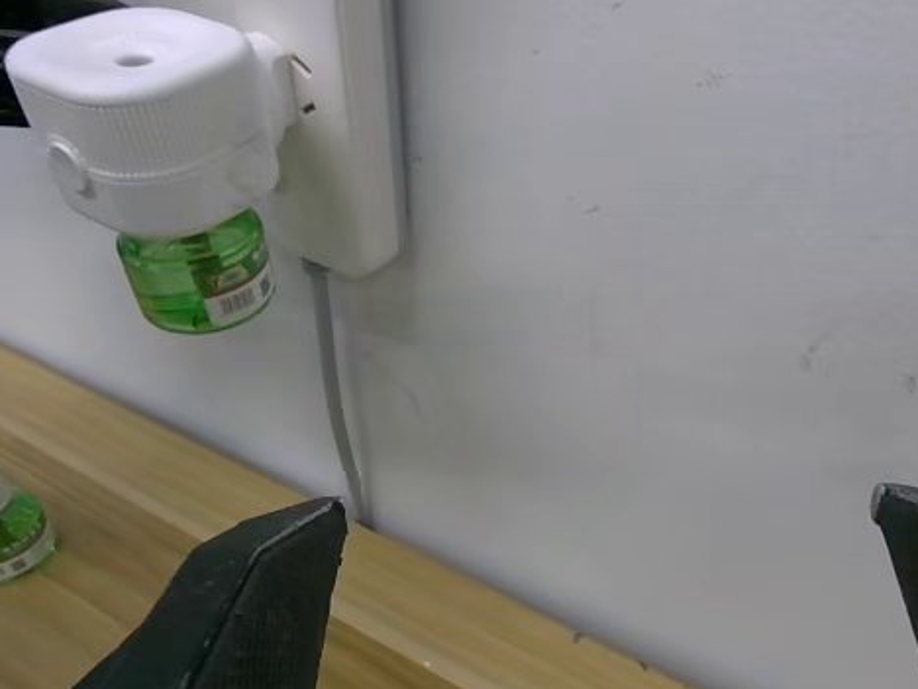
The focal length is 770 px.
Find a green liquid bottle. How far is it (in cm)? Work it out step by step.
Location: (199, 283)
Opposite edges: (134, 290), (267, 264)
Apparent size = √((267 - 134)² + (290 - 264)²) = 136 px
Actual size ≈ 4.0 cm
Distance from the camera = focal length × actual size / apparent size = 770 × 4.0 / 136 = 22.6 cm
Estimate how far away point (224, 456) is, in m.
0.453
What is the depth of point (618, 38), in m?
0.233
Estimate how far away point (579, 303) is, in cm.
29.5
